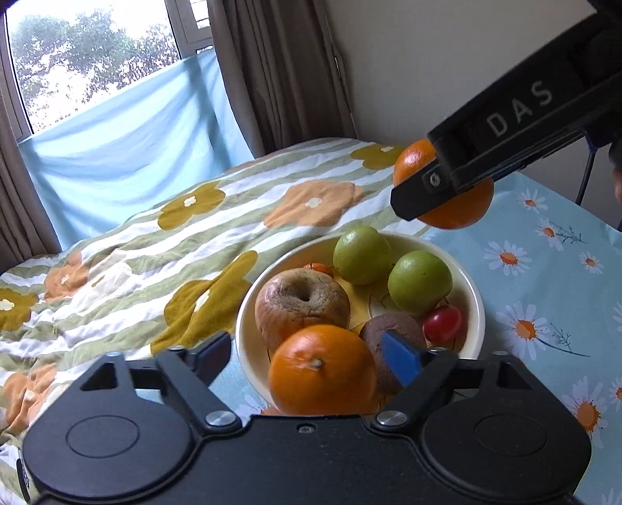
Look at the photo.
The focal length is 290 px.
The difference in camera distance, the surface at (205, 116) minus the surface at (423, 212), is 112.6 centimeters.
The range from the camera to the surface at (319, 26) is 102.4 centimeters.
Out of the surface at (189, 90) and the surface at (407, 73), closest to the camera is the surface at (407, 73).
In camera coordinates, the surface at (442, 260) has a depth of 24.3 centimeters.
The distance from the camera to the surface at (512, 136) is 5.4 centimeters.
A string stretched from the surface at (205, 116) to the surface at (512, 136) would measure 150.0 centimeters.
